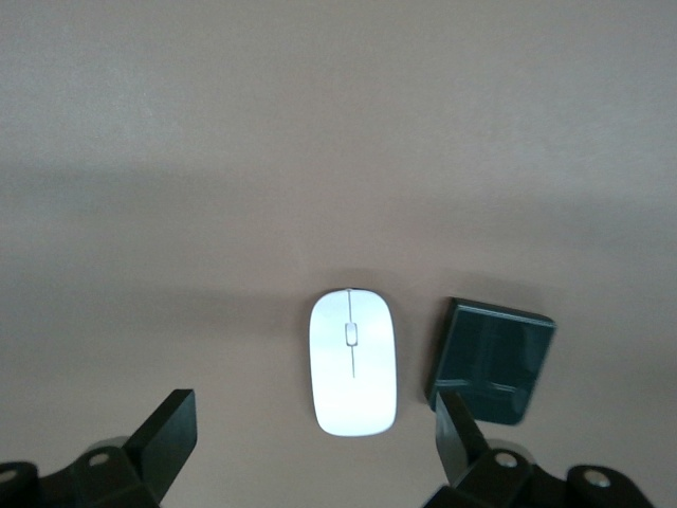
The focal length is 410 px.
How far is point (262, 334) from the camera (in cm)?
29.3
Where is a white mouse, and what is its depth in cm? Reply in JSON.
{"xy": [353, 376], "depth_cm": 27.2}
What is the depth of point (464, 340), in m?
0.283
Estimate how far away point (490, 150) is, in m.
0.264
